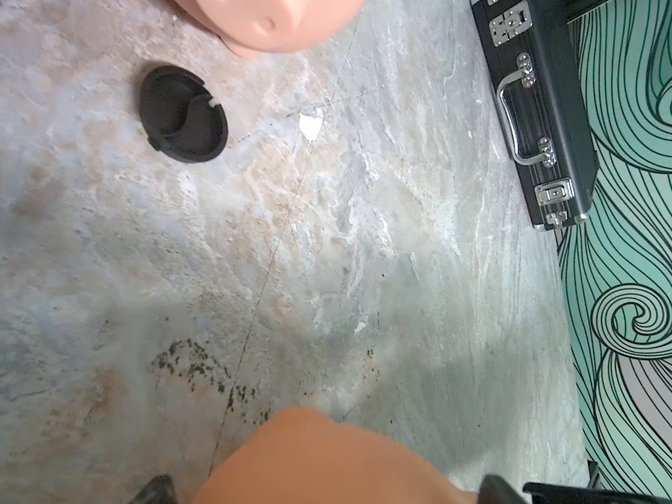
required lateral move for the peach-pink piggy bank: left
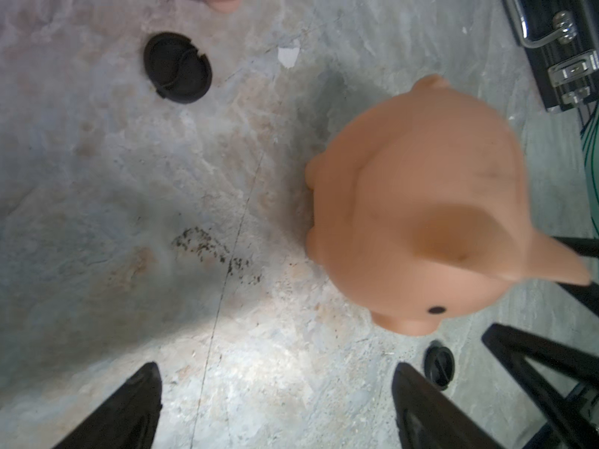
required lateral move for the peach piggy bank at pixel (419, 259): right
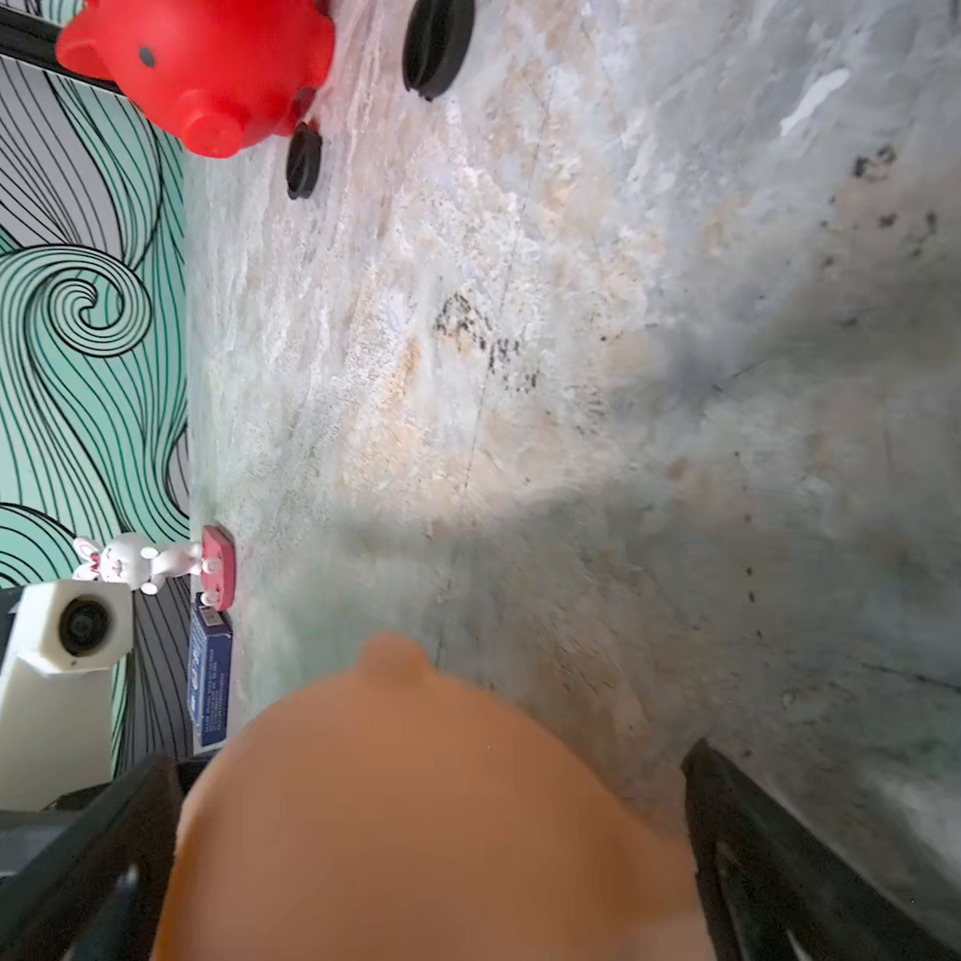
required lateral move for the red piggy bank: left
